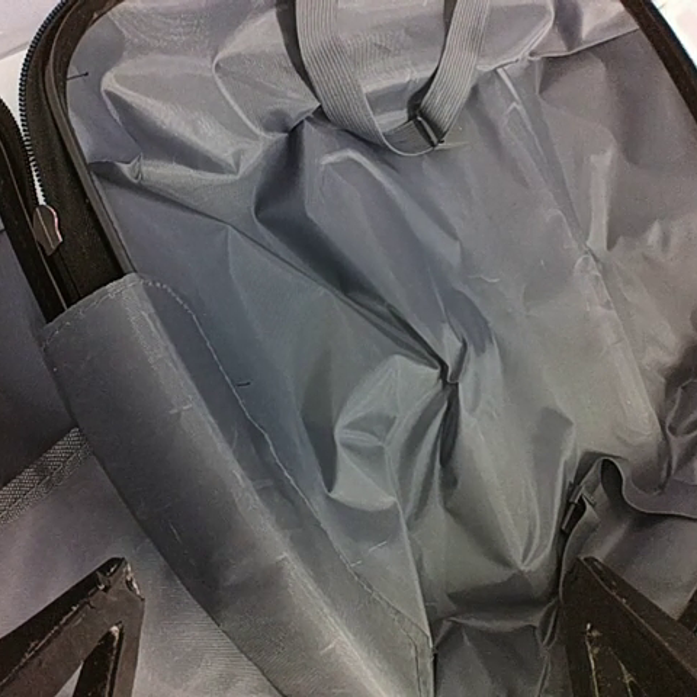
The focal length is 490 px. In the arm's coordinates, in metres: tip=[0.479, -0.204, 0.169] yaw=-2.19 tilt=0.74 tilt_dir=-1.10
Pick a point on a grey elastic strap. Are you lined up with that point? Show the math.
Grey elastic strap: pixel (331, 71)
Spot straight below the gripper: (298, 551)
Error right in the image ~ 0.022 m
Error up in the image ~ 0.205 m
Image right, in the arm's axes = (cos(yaw), sin(yaw)) = (cos(-2.19), sin(-2.19)) = (-0.580, -0.814)
Image up, in the arm's axes = (-sin(yaw), cos(yaw)) = (0.814, -0.580)
Move = error right * image right + error up * image up = 0.022 * (-0.580, -0.814) + 0.205 * (0.814, -0.580) = (0.154, -0.137) m
Goal = tip + move = (0.479, -0.204) + (0.154, -0.137) = (0.633, -0.341) m
Length of the move = sqrt(0.154**2 + (-0.137)**2) = 0.206 m
Lined up (within 0.02 m)? 0.206 >= 0.02, so no
